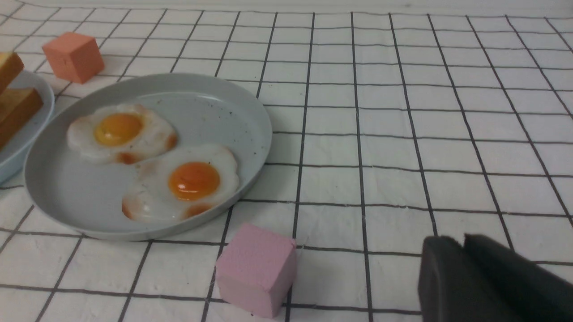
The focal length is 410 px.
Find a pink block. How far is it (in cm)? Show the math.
Position in the image: (257, 268)
Opposite edges: (237, 306), (274, 232)
Size in pixels = √((274 - 237)² + (306 - 232)²) = 83 px
Physical size ≈ 4.8 cm
Distance from the camera = focal length × physical size / size in pixels = 410 × 4.8 / 83 = 23.7 cm
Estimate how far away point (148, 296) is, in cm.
24.7
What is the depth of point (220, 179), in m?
0.305
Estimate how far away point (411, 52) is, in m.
0.450
